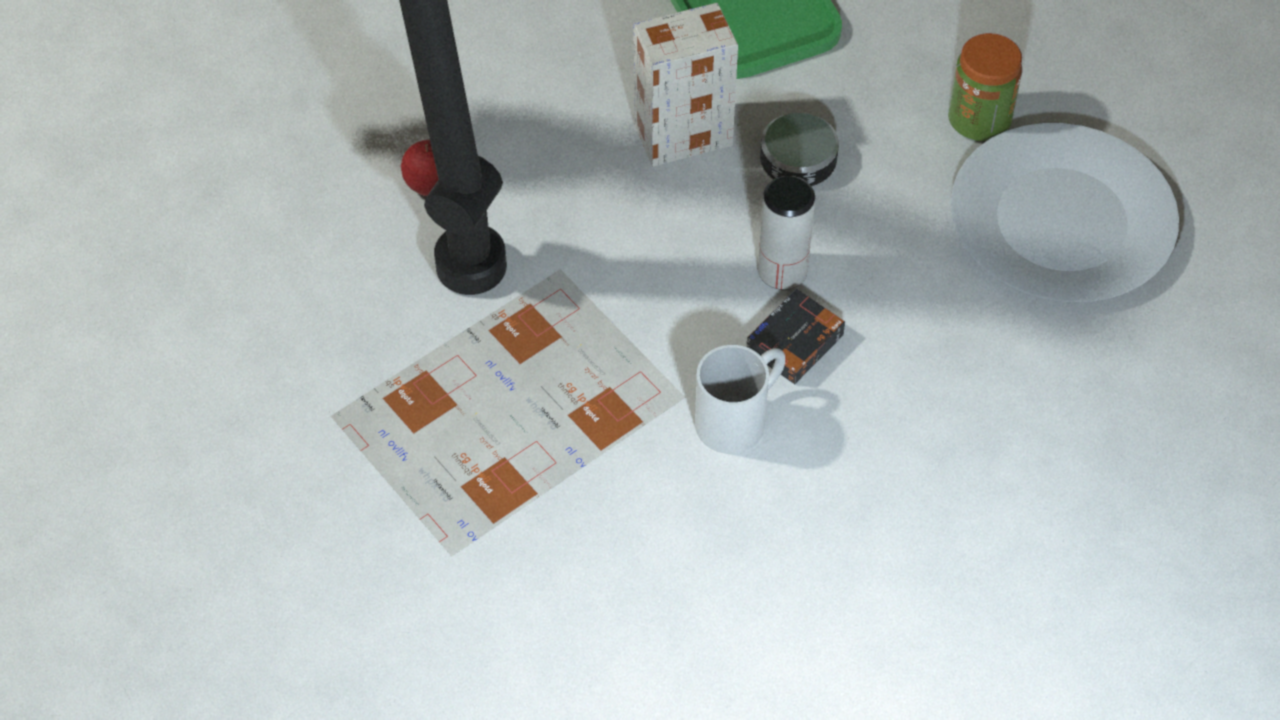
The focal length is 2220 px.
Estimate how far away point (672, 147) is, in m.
2.437
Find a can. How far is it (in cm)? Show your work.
Location: (786, 232)
Edge pixels: (761, 230), (811, 234)
Apparent size = √((811 - 761)² + (234 - 230)²) = 50 px
Real size ≈ 5.1 cm
Distance from the camera = focal length · real size / apparent size = 2220 · 5.1 / 50 = 226.4 cm
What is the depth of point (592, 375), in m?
2.299
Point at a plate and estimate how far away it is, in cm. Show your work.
Location: (1064, 212)
Edge pixels: (952, 212), (1177, 212)
Apparent size = 1177 - 952 = 225 px
Real size ≈ 24.2 cm
Distance from the camera = focal length · real size / apparent size = 2220 · 24.2 / 225 = 238.8 cm
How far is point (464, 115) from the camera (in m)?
2.158
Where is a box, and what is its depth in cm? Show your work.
Location: (684, 83)
Edge pixels: (634, 85), (735, 85)
Apparent size = 735 - 634 = 101 px
Real size ≈ 10.8 cm
Distance from the camera = focal length · real size / apparent size = 2220 · 10.8 / 101 = 237.4 cm
